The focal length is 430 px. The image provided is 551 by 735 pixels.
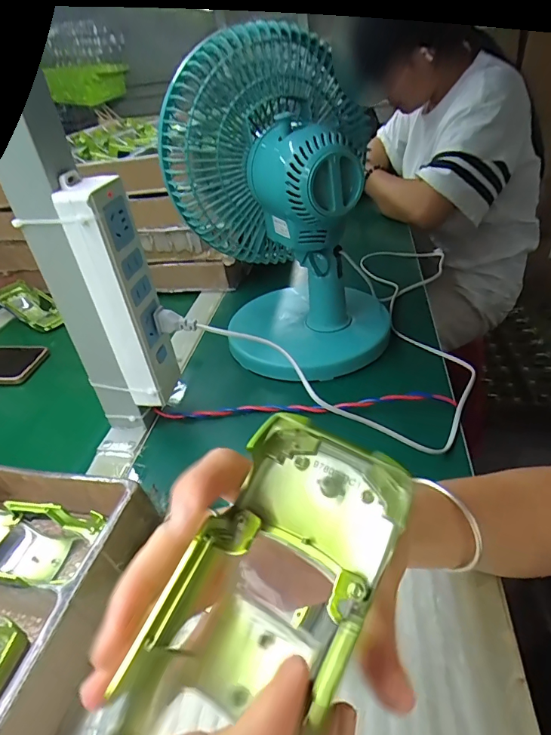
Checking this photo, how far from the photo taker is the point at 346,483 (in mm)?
144

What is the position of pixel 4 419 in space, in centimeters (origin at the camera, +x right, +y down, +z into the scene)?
(-34.4, 6.6, 54.9)

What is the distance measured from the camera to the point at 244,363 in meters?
0.50

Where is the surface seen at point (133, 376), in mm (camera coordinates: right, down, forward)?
(-129, 9, 393)

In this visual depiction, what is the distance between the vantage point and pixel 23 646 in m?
0.24

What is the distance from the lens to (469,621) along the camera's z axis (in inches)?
10.53

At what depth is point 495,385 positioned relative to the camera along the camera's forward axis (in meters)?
1.50

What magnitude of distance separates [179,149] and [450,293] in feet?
2.63

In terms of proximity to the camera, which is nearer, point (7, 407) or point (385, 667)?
point (385, 667)

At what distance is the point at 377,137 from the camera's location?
1.20 m

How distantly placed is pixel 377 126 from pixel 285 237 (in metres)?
0.95

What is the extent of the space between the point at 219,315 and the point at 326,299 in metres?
0.23

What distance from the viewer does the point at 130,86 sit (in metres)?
1.97

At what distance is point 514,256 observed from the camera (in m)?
1.03

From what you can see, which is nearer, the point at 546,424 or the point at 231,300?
the point at 231,300

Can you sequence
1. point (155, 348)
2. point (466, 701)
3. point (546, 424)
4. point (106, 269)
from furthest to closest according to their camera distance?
point (546, 424)
point (155, 348)
point (106, 269)
point (466, 701)

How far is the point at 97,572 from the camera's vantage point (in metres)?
0.27

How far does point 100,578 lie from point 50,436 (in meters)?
0.36

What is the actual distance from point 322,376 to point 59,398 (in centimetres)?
35.5

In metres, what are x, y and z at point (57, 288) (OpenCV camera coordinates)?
(-0.177, -0.064, 0.352)

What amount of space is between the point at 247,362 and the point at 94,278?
0.21m

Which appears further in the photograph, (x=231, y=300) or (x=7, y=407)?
(x=231, y=300)

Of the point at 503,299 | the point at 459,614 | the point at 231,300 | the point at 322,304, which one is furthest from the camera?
the point at 503,299
